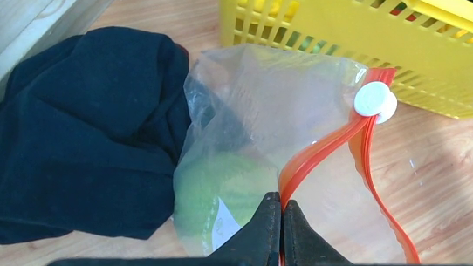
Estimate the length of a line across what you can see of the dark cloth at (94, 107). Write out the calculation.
Physical size ≈ 18.7 cm
Endpoints: (94, 30), (94, 233)
Apparent size = 233 − 30 = 203 px
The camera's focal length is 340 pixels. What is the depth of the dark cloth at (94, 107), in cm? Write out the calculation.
Distance = focal length × physical size / apparent size = 340 × 18.7 / 203 = 31.3 cm
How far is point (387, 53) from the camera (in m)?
0.34
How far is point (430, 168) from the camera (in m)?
0.50
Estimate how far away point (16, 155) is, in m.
0.25
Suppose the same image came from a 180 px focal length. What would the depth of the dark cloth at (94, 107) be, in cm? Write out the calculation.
Distance = focal length × physical size / apparent size = 180 × 18.7 / 203 = 16.6 cm
